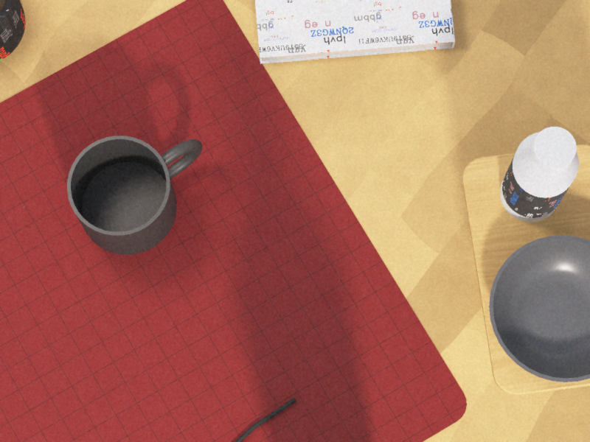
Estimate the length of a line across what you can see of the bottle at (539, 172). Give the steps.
Physical size: about 4.5 cm
Edges: (512, 159), (568, 187)
Apparent size = sqrt((568 - 512)^2 + (187 - 159)^2) = 63 px
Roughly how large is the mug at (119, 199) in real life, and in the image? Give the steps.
Physical size: about 9.9 cm
Edges: (101, 247), (143, 142)
Apparent size = sqrt((143 - 101)^2 + (247 - 142)^2) = 113 px
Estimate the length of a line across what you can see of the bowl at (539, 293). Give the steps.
Physical size: about 10.5 cm
Edges: (539, 239), (539, 376)
Apparent size = 376 - 239 = 137 px
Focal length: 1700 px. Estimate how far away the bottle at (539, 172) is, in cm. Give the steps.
Distance = focal length * physical size / apparent size = 1700 * 4.5 / 63 = 121.4 cm
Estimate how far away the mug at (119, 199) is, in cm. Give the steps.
Distance = focal length * physical size / apparent size = 1700 * 9.9 / 113 = 148.9 cm
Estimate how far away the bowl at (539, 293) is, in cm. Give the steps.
Distance = focal length * physical size / apparent size = 1700 * 10.5 / 137 = 130.3 cm
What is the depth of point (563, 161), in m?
1.190
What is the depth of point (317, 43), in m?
1.463
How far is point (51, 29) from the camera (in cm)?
148.5
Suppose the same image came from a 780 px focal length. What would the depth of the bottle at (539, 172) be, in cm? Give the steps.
Distance = focal length * physical size / apparent size = 780 * 4.5 / 63 = 55.7 cm
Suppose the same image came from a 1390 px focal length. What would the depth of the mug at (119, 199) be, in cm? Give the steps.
Distance = focal length * physical size / apparent size = 1390 * 9.9 / 113 = 121.8 cm
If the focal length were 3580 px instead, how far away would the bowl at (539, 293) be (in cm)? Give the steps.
Distance = focal length * physical size / apparent size = 3580 * 10.5 / 137 = 274.4 cm
